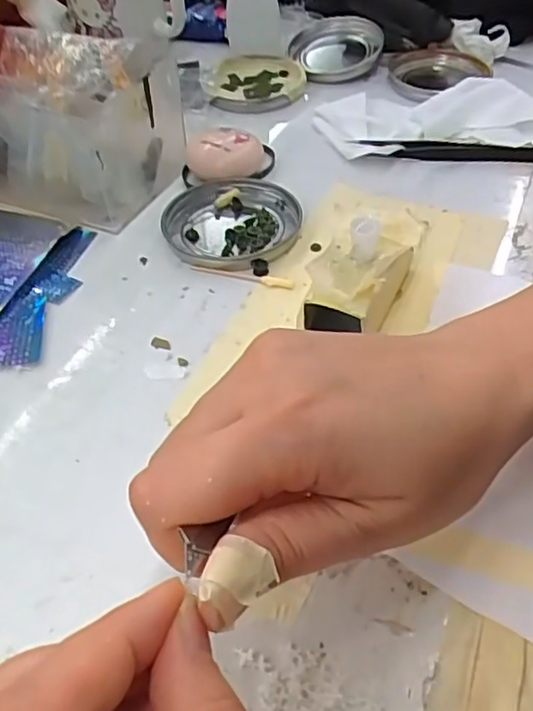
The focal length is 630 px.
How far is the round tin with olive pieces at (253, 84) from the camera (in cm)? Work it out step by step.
Opposite edges: (200, 84), (306, 84)
True size ≈ 8.2 cm
Size in pixels = 306 − 200 = 106 px
Depth = focal length × true size ÷ size in pixels = 630 × 8.2 ÷ 106 = 48.7 cm
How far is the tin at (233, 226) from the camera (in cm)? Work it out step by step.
Opposite edges: (160, 228), (303, 216)
True size ≈ 8.4 cm
Size in pixels = √((303 − 160)² + (228 − 216)²) = 144 px
Depth = focal length × true size ÷ size in pixels = 630 × 8.4 ÷ 144 = 36.8 cm
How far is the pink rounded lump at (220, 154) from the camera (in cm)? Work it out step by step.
Opposite edges: (185, 157), (264, 152)
True size ≈ 5.0 cm
Size in pixels = √((264 − 185)² + (157 − 152)²) = 79 px
Depth = focal length × true size ÷ size in pixels = 630 × 5.0 ÷ 79 = 39.9 cm
